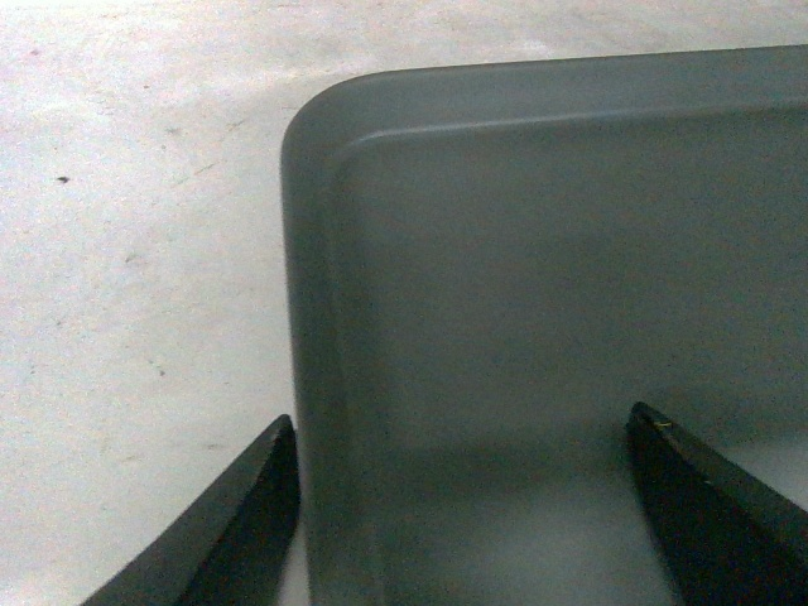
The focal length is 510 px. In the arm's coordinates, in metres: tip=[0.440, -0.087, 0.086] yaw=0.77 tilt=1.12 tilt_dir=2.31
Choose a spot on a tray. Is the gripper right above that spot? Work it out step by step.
Tray: at (534, 249)
Where the gripper would land: (454, 435)
Gap right in the picture ≈ 0.026 m
Gap up in the picture ≈ 0.053 m
Picture right, in the arm's axes = (cos(yaw), sin(yaw)) = (cos(0.77), sin(0.77)) = (0.718, 0.696)
Picture up, in the arm's axes = (-sin(yaw), cos(yaw)) = (-0.696, 0.718)
Move = gap right * picture right + gap up * picture up = 0.026 * (0.718, 0.696) + 0.053 * (-0.696, 0.718) = (-0.018, 0.056) m
New position = tip + move = (0.440, -0.087) + (-0.018, 0.056) = (0.422, -0.031) m
Length of the move = sqrt((-0.018)^2 + 0.056^2) = 0.059 m
Lined up (within 0.02 m)? 0.059 >= 0.02, so no
